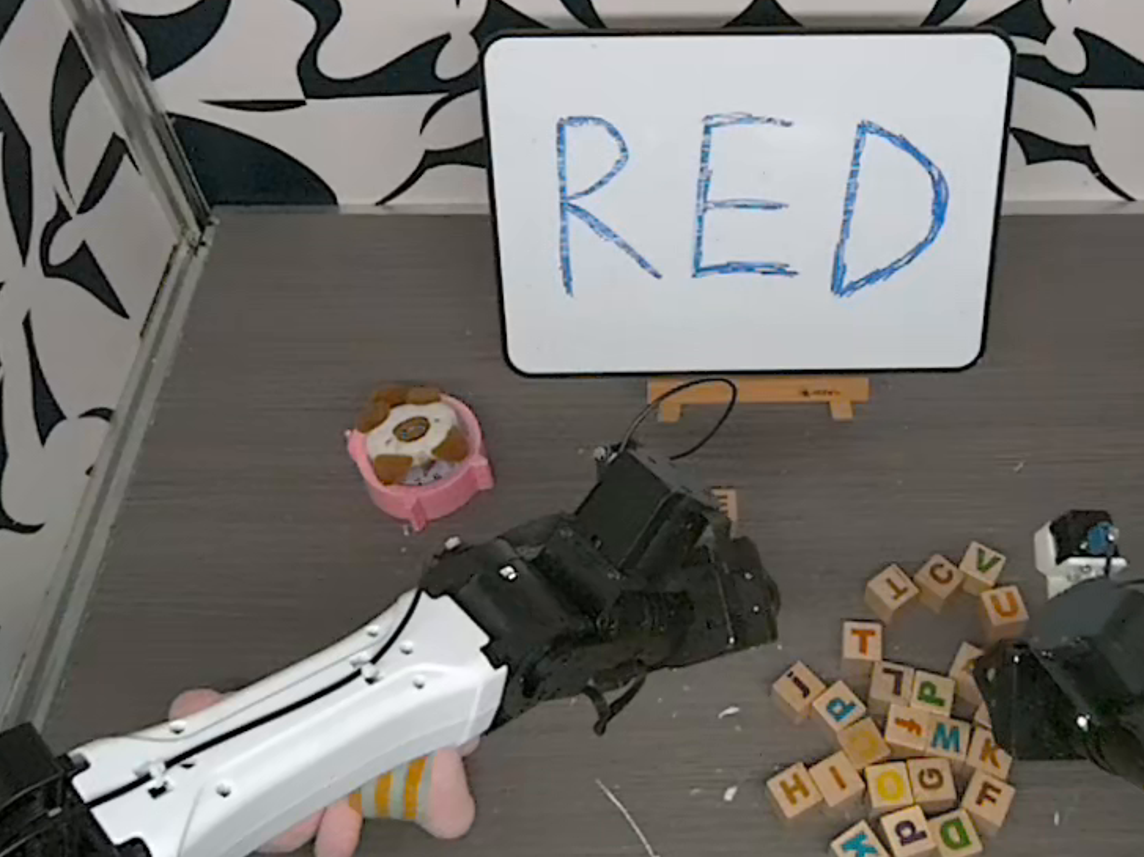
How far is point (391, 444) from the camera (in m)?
0.963
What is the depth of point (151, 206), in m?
1.225
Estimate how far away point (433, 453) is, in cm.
97.2
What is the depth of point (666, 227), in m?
0.977
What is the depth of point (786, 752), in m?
0.882
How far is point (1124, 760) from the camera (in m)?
0.633
